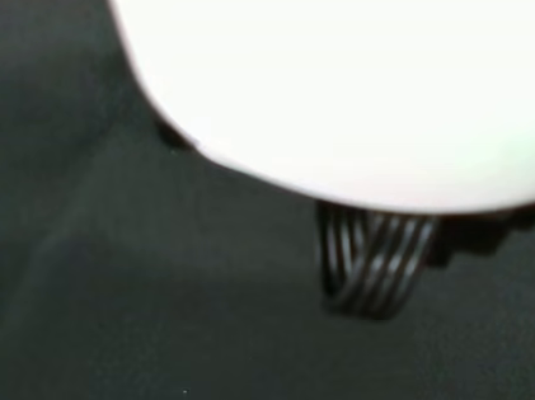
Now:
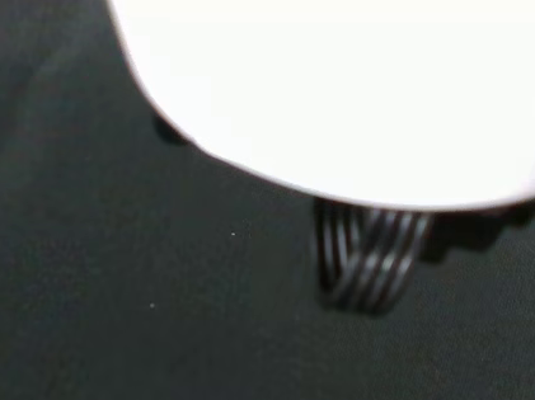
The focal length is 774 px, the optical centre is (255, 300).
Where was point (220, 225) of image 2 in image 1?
[177, 384]
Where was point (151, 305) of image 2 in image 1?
out of view
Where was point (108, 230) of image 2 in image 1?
[84, 384]
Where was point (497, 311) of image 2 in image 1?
out of view
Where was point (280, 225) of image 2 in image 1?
[225, 386]
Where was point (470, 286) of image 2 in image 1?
out of view
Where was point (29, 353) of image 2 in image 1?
out of view
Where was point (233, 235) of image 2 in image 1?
[186, 393]
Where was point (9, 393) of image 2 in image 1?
out of view
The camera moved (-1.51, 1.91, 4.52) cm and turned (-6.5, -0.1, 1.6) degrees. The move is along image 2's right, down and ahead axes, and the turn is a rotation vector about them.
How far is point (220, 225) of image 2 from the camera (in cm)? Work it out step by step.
Same point in image 1: (177, 384)
Lens distortion: small
Corrected for the turn = (177, 384) rotated by (6.5, 0.1, -1.6) degrees = (180, 298)
Disparity in y = 298 - 225 = 73 px
Pixels from centre = 298 - 300 = -2 px
Depth = (focal length · move down - pixels from centre · move ahead) / disparity = (774 · 1.91 - (-2) · 4.52) / 73 = (1478.34 - (-9.04)) / 73 = 1487.38 / 73 = 20.4 cm
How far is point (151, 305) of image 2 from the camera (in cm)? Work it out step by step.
Same point in image 1: out of view, so can't triangulate
Estimated depth ≈ 20.0 cm
